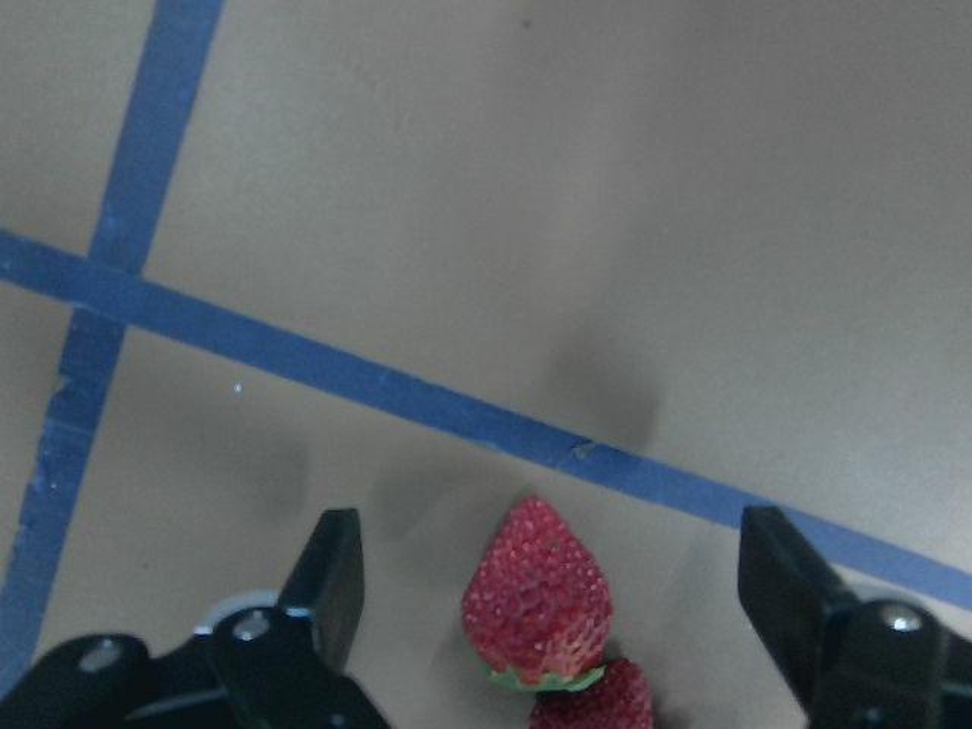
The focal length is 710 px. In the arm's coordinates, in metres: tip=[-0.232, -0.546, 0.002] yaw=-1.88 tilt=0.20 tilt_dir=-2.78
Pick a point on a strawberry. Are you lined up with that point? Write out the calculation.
Strawberry: pixel (538, 608)
Going straight down, the gripper lands at: (549, 534)
Gap right in the picture ≈ -0.005 m
Gap up in the picture ≈ -0.005 m
Picture right, in the arm's axes = (cos(yaw), sin(yaw)) = (cos(-1.88), sin(-1.88)) = (-0.304, -0.953)
Picture up, in the arm's axes = (-sin(yaw), cos(yaw)) = (0.953, -0.304)
Move = gap right * picture right + gap up * picture up = -0.005 * (-0.304, -0.953) + (-0.005) * (0.953, -0.304) = (-0.003, 0.006) m
Target = tip + move = (-0.232, -0.546) + (-0.003, 0.006) = (-0.235, -0.540) m
Length of the move = sqrt((-0.003)^2 + 0.006^2) = 0.007 m
Lined up (within 0.02 m)? 0.007 < 0.02, so yes
